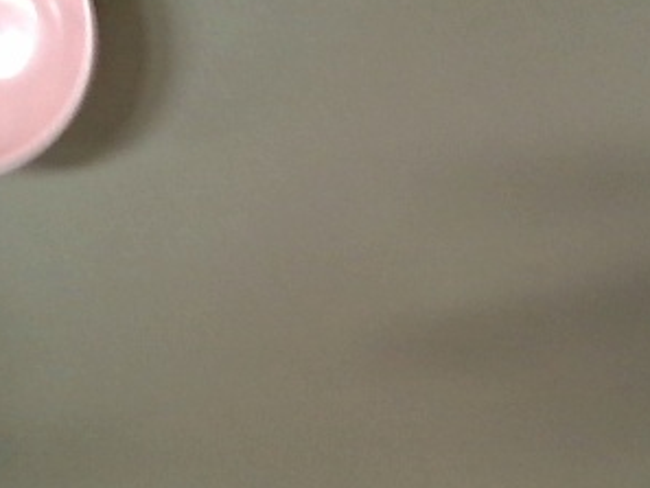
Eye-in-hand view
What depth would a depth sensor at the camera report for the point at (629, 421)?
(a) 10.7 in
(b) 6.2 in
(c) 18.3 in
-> (c) 18.3 in
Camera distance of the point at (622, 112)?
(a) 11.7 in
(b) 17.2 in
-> (b) 17.2 in
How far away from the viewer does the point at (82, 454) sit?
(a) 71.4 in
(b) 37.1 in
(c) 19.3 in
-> (c) 19.3 in
